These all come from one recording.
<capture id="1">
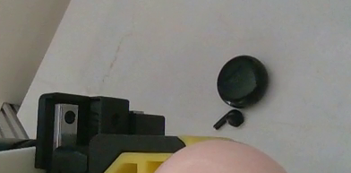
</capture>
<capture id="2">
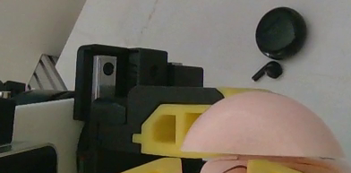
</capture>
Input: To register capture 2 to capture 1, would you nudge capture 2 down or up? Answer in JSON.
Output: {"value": "down"}
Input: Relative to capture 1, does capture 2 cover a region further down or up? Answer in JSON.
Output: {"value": "down"}
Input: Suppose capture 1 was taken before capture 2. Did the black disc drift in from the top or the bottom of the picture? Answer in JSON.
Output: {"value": "the bottom"}
